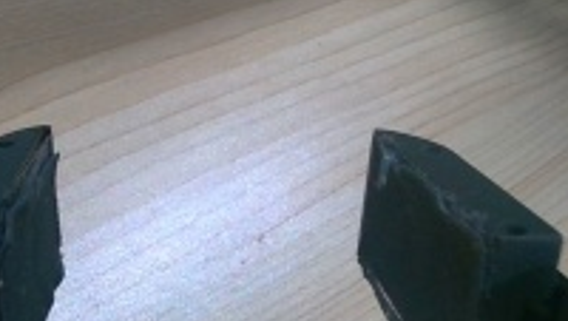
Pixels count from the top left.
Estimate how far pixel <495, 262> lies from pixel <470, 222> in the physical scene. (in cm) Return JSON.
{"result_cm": 0.6}
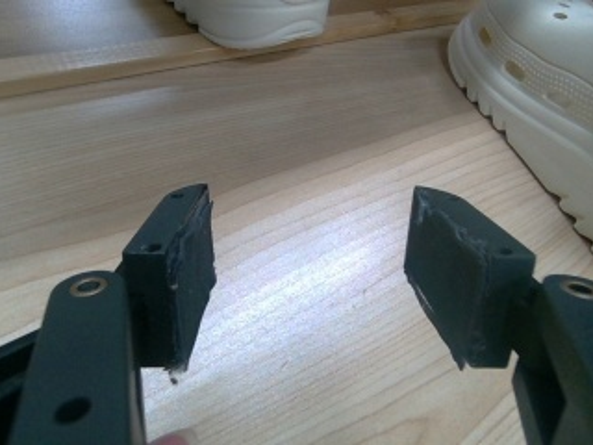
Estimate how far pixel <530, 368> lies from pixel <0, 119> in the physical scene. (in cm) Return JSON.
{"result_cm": 23.9}
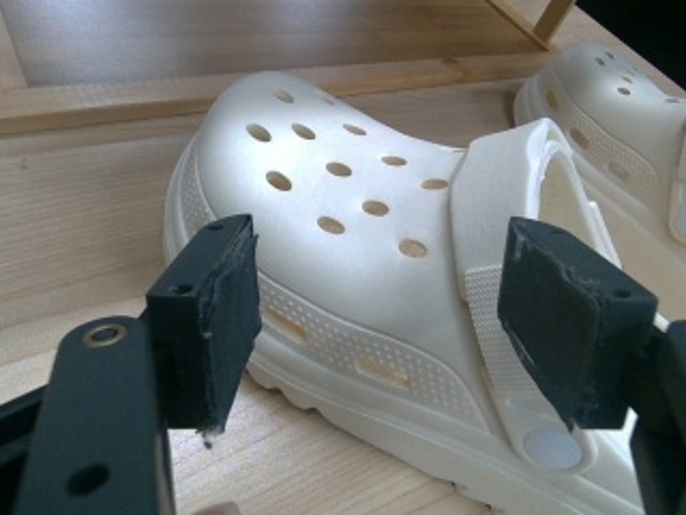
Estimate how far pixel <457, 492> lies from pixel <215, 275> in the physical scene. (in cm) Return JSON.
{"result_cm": 14.1}
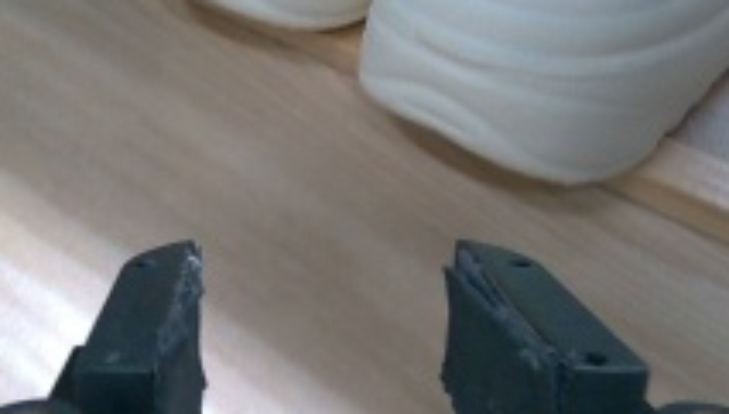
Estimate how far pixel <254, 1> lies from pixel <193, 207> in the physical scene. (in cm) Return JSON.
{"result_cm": 6.7}
